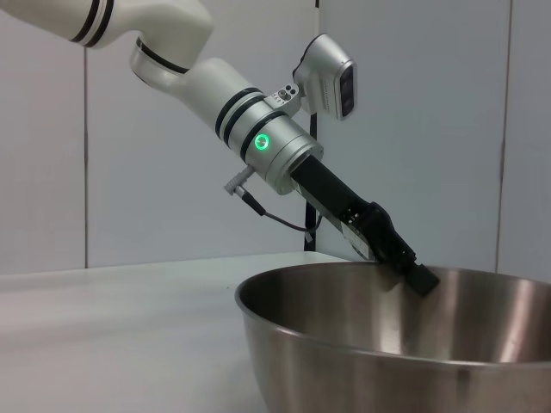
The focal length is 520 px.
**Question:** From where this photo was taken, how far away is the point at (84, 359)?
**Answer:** ~44 centimetres

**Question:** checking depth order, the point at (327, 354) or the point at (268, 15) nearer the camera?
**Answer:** the point at (327, 354)

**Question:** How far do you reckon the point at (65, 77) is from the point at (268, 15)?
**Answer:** ~36 centimetres

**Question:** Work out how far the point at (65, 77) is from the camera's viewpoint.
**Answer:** ~75 centimetres

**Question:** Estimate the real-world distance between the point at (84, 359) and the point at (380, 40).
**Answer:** ~65 centimetres

